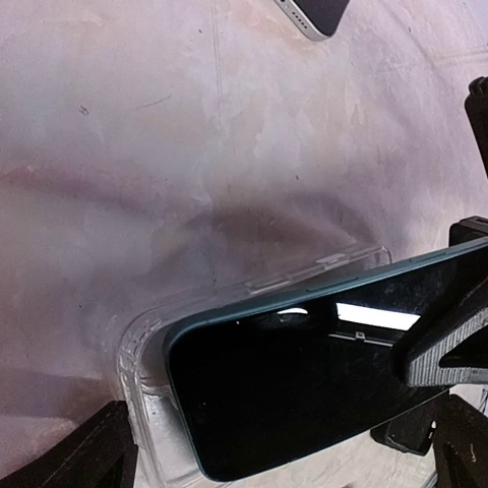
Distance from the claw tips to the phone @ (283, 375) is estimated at 0.6 inches.
